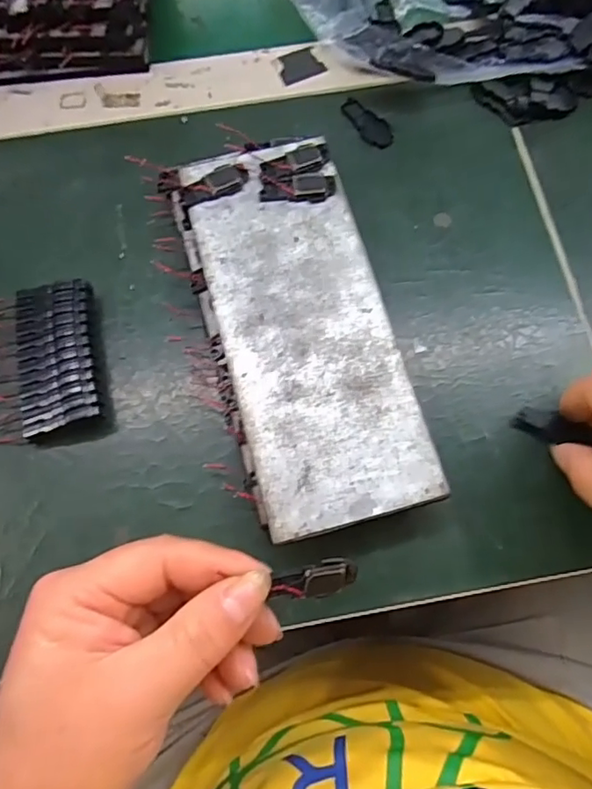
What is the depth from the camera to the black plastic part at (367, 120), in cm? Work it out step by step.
Edges: (342, 104), (391, 145)
Physical size across the line of sight: about 3.8 cm
Size in pixels = sqrt((391 - 342)^2 + (145 - 104)^2) = 64 px
Focal length: about 560 px
Distance = focal length * physical size / size in pixels = 560 * 3.8 / 64 = 33.2 cm
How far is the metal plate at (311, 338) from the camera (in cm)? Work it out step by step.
Edges: (252, 151), (360, 522)
Physical size across the line of sight: about 18.5 cm
Size in pixels = sqrt((360 - 252)^2 + (522 - 151)^2) = 386 px
Distance = focal length * physical size / size in pixels = 560 * 18.5 / 386 = 26.8 cm
